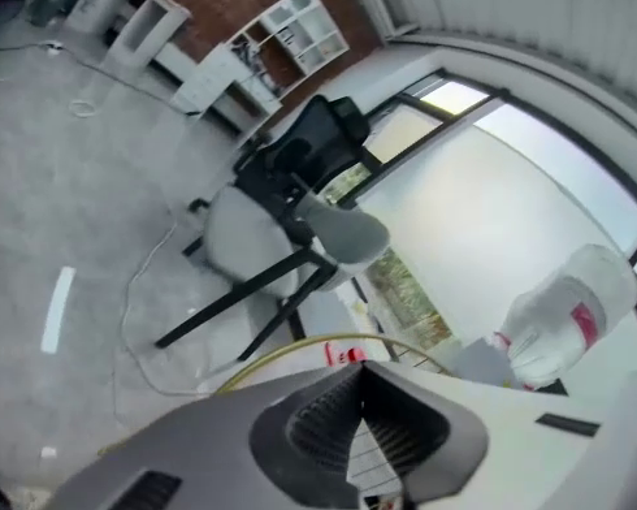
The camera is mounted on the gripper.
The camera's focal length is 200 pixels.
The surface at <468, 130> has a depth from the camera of 121 centimetres.
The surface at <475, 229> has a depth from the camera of 98 centimetres.
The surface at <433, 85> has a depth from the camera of 166 centimetres.
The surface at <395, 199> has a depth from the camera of 145 centimetres.
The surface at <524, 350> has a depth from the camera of 30 centimetres.
